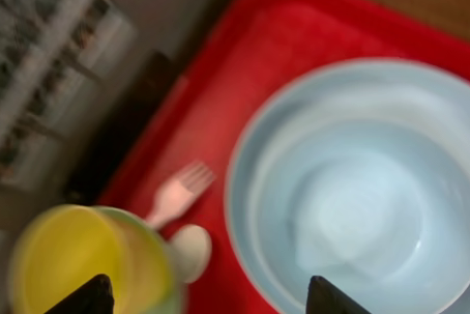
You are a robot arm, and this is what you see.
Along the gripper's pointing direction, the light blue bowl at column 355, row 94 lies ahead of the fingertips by 159 mm.
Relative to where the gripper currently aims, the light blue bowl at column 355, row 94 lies 100 mm right and 22 mm up.
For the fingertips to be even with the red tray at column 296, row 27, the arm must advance 212 mm.
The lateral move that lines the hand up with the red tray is 67 mm right.
